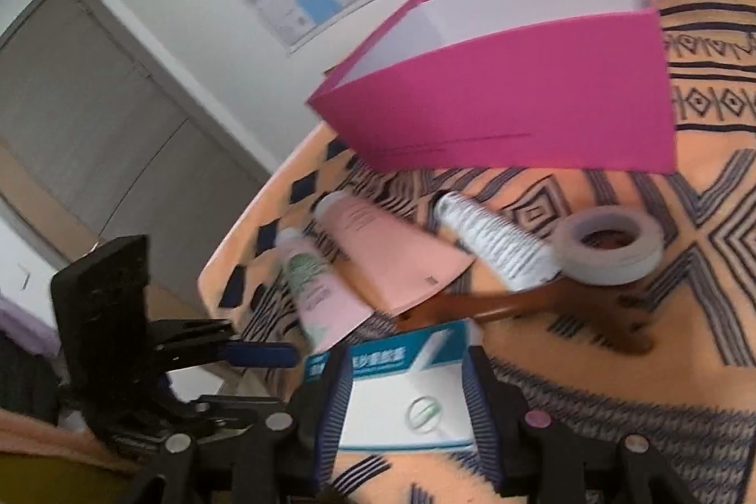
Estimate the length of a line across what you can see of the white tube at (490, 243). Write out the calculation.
Real size ≈ 2.8 cm
Edges: (478, 256), (512, 222)
Size in pixels = √((512 − 478)² + (256 − 222)²) = 48 px
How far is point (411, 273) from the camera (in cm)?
21.4
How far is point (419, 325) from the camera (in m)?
0.191
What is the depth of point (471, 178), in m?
0.258
